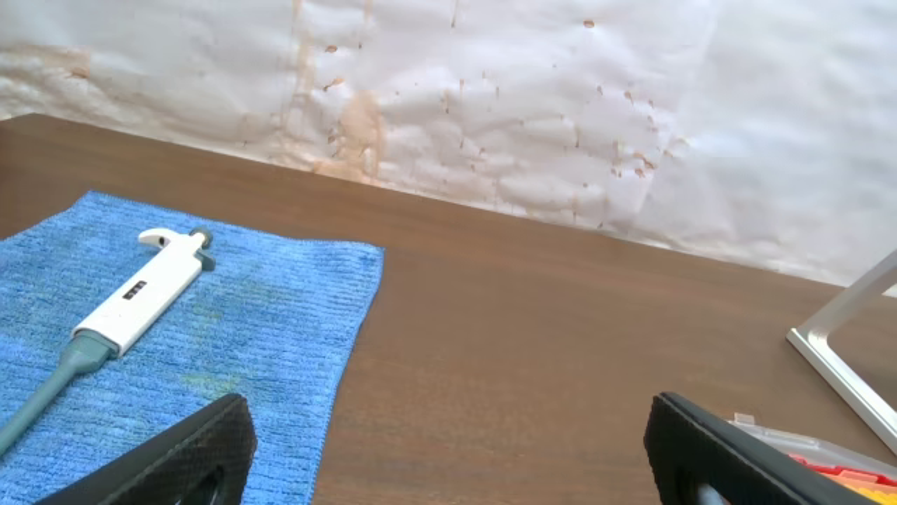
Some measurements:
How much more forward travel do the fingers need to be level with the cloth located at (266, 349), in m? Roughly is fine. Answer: Approximately 0.18 m.
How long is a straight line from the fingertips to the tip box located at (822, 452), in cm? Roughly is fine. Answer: roughly 41 cm
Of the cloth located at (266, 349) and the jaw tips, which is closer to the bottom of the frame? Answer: The jaw tips are closer to the bottom edge than the cloth located at (266, 349).
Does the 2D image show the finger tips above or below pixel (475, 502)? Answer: The finger tips appear above pixel (475, 502) in the 2D image.
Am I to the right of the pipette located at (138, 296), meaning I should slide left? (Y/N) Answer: Y
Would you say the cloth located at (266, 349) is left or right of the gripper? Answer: Left, no doubt.
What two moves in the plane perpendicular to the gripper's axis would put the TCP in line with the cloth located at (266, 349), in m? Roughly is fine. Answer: The in-plane displacement from the gripper axis to the cloth located at (266, 349) amounts to 0.14 m to the left and 0.13 m down.
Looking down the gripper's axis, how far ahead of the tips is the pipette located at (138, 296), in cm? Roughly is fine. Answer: About 18 cm, forward only.
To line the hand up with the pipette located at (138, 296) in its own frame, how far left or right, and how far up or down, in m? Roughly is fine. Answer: Move the gripper 0.22 m to the left and 0.09 m down.
